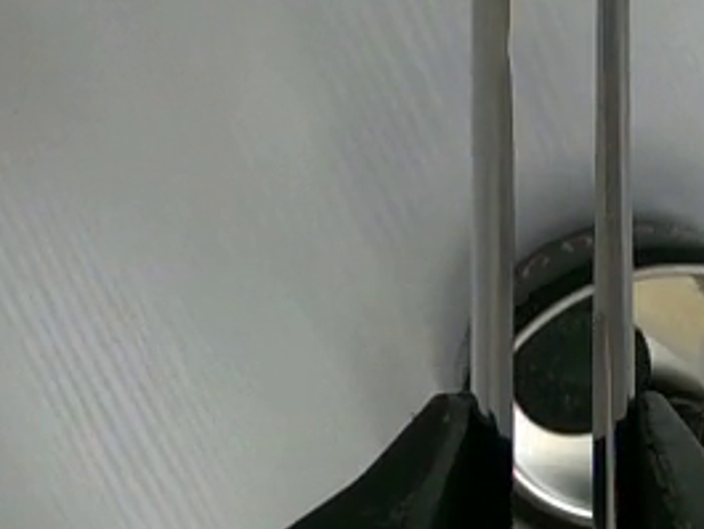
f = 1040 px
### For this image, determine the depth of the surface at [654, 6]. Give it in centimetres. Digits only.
31.1

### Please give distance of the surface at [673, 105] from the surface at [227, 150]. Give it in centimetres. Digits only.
14.0

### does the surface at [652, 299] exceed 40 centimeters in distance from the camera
No

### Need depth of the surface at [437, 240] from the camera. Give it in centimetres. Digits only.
33.4

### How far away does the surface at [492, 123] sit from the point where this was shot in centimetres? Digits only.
31.9

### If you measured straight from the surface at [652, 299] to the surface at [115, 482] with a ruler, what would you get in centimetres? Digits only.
18.8

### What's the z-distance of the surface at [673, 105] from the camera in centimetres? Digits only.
31.8

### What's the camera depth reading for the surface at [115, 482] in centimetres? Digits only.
36.2

